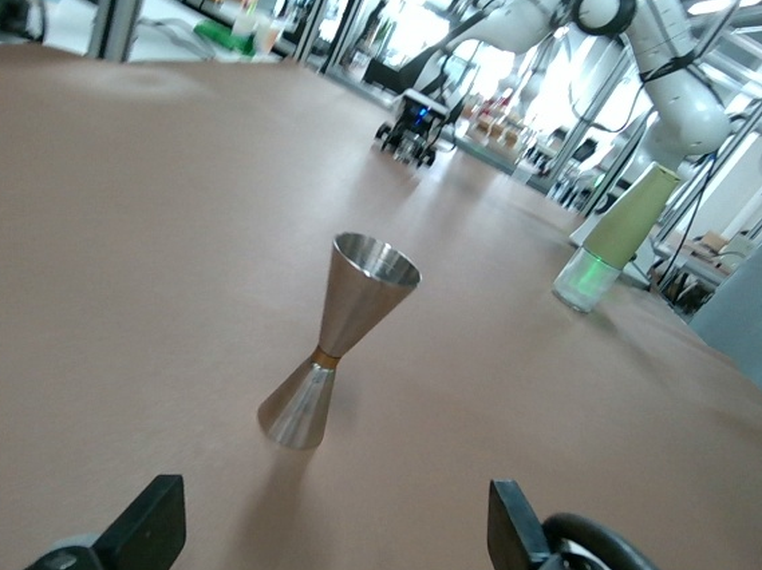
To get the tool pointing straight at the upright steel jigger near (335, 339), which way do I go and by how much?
Left 0.7 cm, up 3.8 cm
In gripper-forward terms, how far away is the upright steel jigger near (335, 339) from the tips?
10.7 cm
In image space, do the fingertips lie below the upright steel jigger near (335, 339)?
Yes
